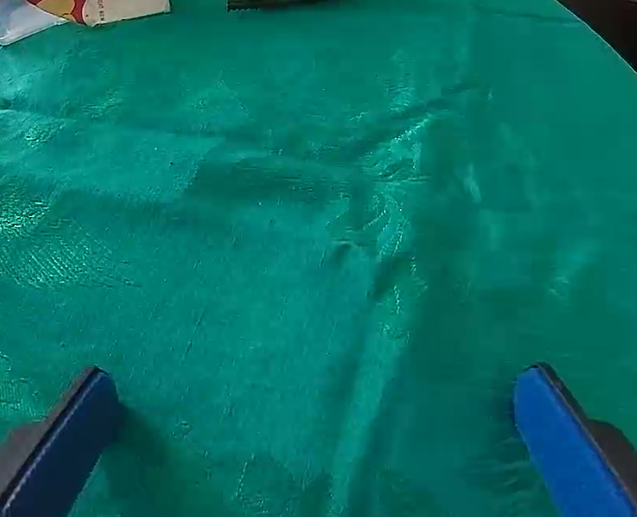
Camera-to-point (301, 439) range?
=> 107 mm.
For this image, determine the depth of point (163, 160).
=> 158 mm.
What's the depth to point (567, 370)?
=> 115 mm.
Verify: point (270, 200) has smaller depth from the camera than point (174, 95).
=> Yes.
